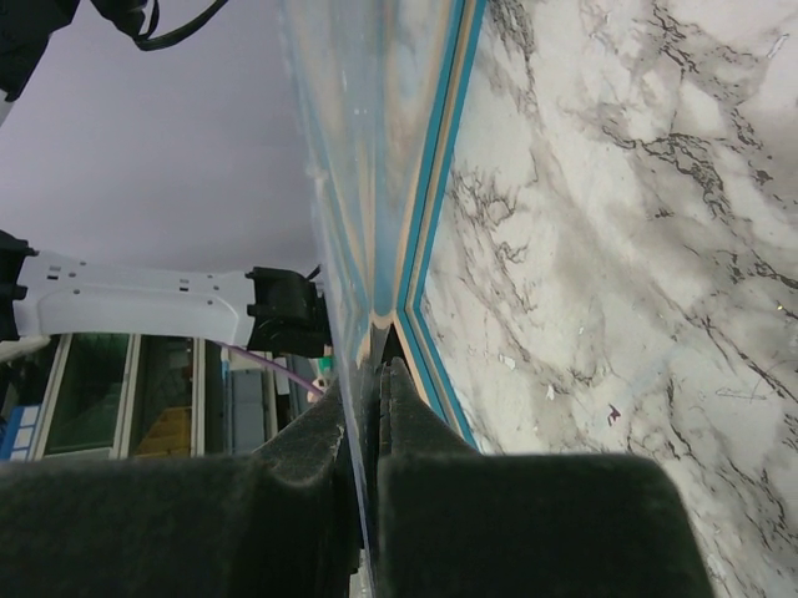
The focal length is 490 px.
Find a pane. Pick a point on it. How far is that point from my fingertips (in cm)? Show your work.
Where the fingertips would meet: at (383, 366), depth ≈ 14.9 cm
Pane: at (90, 393), depth ≈ 240.4 cm
Ahead = object depth - fingertip depth = 240.4 - 14.9 = 225.5 cm
Right of the fingertips ≈ -154.8 cm
Down from the fingertips ≈ 43.1 cm
Distance = sqrt(ahead^2 + right^2 + down^2) = sqrt(225.5^2 + (-154.8)^2 + 43.1^2) = 276.9 cm
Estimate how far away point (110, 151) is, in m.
0.640
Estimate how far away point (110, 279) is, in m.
0.441
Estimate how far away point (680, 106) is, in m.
0.162
